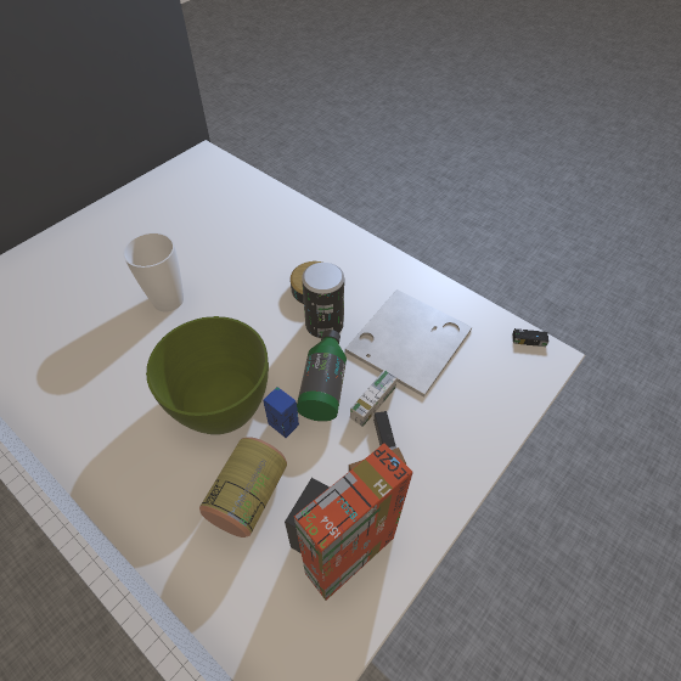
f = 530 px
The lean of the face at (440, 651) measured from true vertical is 90°.
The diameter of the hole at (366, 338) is 24 millimetres.
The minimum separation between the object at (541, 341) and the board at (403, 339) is 69 millimetres.
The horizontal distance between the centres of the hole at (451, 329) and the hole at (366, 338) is 145 millimetres.
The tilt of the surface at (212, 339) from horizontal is 78°.
